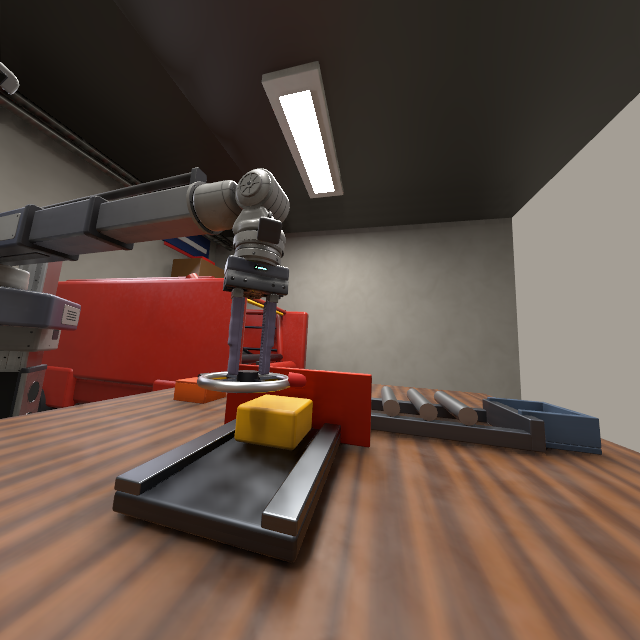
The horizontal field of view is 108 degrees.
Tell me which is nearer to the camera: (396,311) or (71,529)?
(71,529)

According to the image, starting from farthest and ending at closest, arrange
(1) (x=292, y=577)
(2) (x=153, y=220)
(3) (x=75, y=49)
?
(3) (x=75, y=49) > (2) (x=153, y=220) > (1) (x=292, y=577)

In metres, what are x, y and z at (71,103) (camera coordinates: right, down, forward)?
(-2.746, -2.393, 2.535)

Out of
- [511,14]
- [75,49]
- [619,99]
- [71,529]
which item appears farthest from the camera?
[619,99]

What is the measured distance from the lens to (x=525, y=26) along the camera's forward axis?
5.776 feet

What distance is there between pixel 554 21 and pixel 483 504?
3.268 m

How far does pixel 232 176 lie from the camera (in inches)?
138.10

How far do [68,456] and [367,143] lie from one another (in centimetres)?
357.1

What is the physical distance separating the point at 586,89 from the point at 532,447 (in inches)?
142.86

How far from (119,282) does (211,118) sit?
2.111 m

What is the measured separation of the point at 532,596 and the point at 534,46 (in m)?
3.370

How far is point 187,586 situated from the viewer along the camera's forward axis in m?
0.156

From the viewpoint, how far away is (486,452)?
1.322 feet

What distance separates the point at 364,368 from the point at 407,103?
3750 mm

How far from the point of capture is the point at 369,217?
14.392 ft

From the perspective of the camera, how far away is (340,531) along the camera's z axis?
0.210m

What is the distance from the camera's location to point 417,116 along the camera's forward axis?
247.2 cm

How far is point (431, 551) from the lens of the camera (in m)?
0.194

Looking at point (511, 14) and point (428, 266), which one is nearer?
point (511, 14)

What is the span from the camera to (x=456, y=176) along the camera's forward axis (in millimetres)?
3269

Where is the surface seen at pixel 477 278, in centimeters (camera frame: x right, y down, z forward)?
(284.8, -75.0, 414.7)

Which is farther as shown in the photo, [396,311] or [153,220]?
[396,311]

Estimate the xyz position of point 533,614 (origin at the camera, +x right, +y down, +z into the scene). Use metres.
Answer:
(0.140, 0.193, 0.150)
